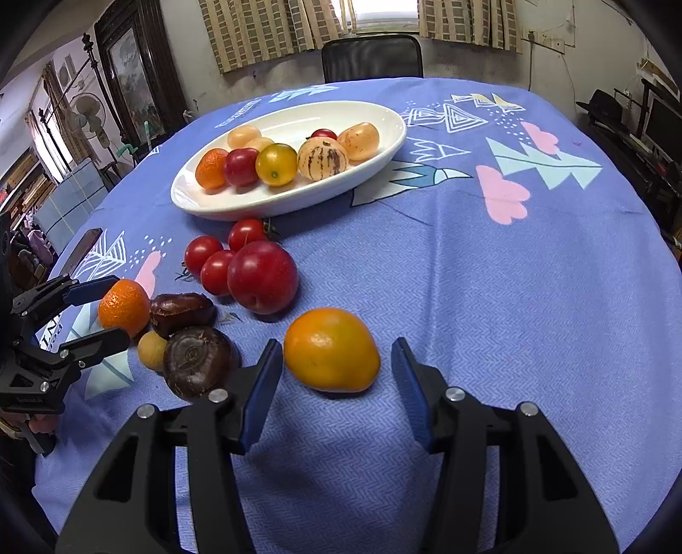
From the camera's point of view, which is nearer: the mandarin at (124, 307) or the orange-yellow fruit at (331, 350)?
orange-yellow fruit

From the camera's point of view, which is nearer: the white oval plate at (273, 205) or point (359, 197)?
white oval plate at (273, 205)

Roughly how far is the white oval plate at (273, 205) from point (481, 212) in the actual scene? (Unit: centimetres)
14.7

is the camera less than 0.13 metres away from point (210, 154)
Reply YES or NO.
NO

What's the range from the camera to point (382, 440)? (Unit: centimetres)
9.3

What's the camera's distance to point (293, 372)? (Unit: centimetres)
10.4

